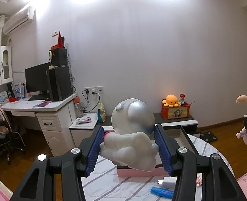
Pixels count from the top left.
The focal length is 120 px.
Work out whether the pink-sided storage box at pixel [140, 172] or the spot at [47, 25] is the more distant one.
spot at [47, 25]

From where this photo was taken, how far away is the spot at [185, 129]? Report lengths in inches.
46.9

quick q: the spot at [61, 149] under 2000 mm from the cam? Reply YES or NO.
YES

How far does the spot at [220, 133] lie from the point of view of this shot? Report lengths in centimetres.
139.3

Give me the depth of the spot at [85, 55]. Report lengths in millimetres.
1357

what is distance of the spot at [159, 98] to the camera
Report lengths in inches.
58.3

